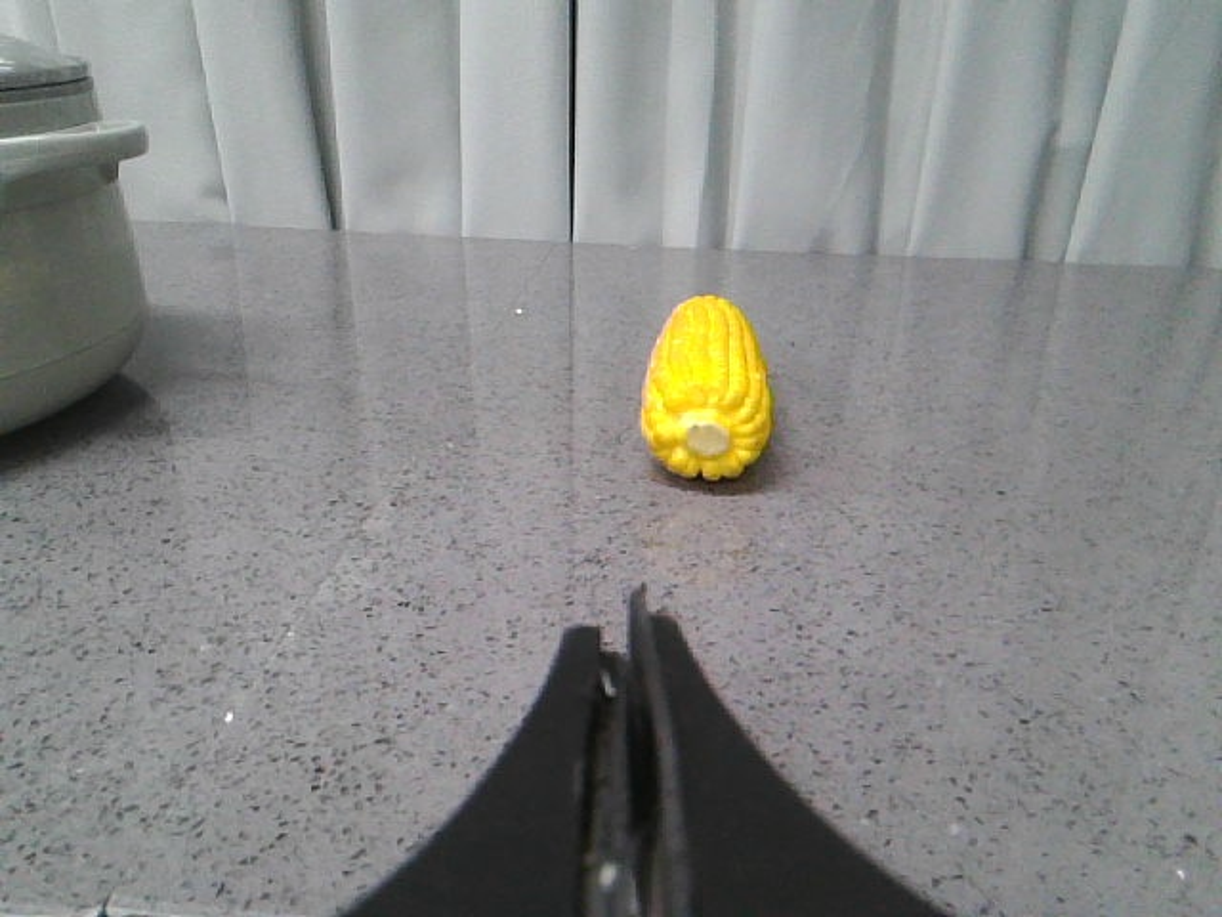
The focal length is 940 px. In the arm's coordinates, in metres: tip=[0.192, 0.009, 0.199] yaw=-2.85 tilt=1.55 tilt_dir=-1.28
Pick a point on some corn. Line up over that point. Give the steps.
Corn: pixel (707, 400)
Spot straight below the gripper: below the image
Offset right in the image ≈ 0.033 m
Offset up in the image ≈ 0.236 m
Image right, in the arm's axes = (cos(yaw), sin(yaw)) = (cos(-2.85), sin(-2.85)) = (-0.958, -0.287)
Image up, in the arm's axes = (-sin(yaw), cos(yaw)) = (0.287, -0.958)
Move = offset right × image right + offset up × image up = 0.033 × (-0.958, -0.287) + 0.236 × (0.287, -0.958) = (0.036, -0.236) m
Target = tip + move = (0.192, 0.009) + (0.036, -0.236) = (0.228, -0.227) m
Distance to move = √(0.036² + (-0.236)²) = 0.239 m
Lined up before moving (within 0.02 m)? 0.239 ≥ 0.02, so no
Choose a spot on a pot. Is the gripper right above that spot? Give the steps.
Pot: pixel (73, 304)
Spot straight below the gripper: below the image
Offset right in the image ≈ -0.217 m
Offset up in the image ≈ 0.275 m
Image right, in the arm's axes = (cos(yaw), sin(yaw)) = (cos(-2.85), sin(-2.85)) = (-0.958, -0.287)
Image up, in the arm's axes = (-sin(yaw), cos(yaw)) = (0.287, -0.958)
Move = offset right × image right + offset up × image up = -0.217 × (-0.958, -0.287) + 0.275 × (0.287, -0.958) = (0.287, -0.201) m
Target = tip + move = (0.192, 0.009) + (0.287, -0.201) = (0.479, -0.192) m
Distance to move = √(0.287² + (-0.201)²) = 0.350 m
Lined up (within 0.02 m)? 0.350 ≥ 0.02, so no
